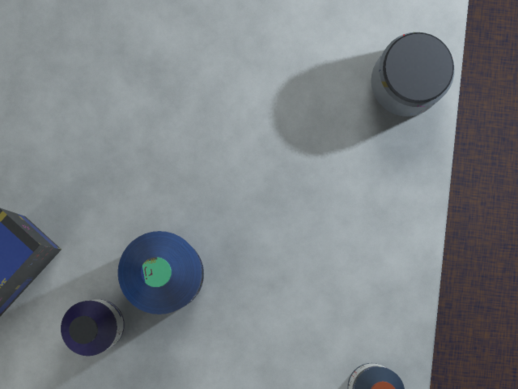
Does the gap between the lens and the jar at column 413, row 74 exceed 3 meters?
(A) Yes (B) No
B
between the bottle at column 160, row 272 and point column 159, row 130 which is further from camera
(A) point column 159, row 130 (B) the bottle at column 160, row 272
A
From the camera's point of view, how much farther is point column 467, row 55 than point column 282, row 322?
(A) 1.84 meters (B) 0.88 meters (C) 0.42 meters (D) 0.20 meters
B
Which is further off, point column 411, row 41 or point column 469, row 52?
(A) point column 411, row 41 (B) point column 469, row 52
B
